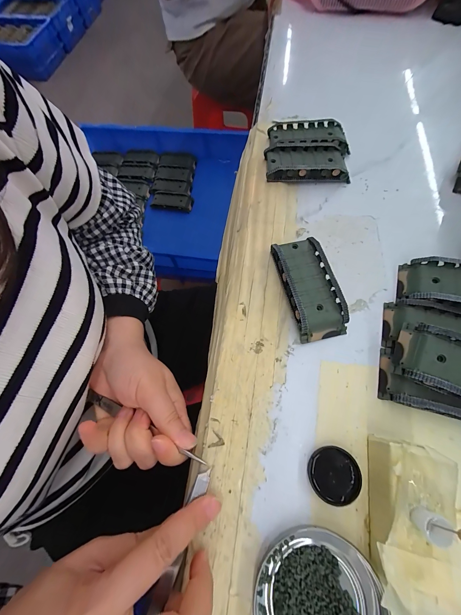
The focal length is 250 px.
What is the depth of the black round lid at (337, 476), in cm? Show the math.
Endpoints: (335, 446), (335, 506)
Actual size ≈ 4.4 cm
Size in pixels = 506 − 446 = 60 px
Depth = focal length × actual size / size in pixels = 250 × 4.4 / 60 = 18.3 cm
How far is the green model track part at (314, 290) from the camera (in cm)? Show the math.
Endpoints: (296, 241), (328, 338)
Actual size ≈ 9.5 cm
Size in pixels = √((328 − 296)² + (338 − 241)²) = 102 px
Depth = focal length × actual size / size in pixels = 250 × 9.5 / 102 = 23.3 cm
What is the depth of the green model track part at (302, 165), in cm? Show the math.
Endpoints: (266, 163), (346, 166)
Actual size ≈ 9.4 cm
Size in pixels = √((346 − 266)² + (166 − 163)²) = 80 px
Depth = focal length × actual size / size in pixels = 250 × 9.4 / 80 = 29.4 cm
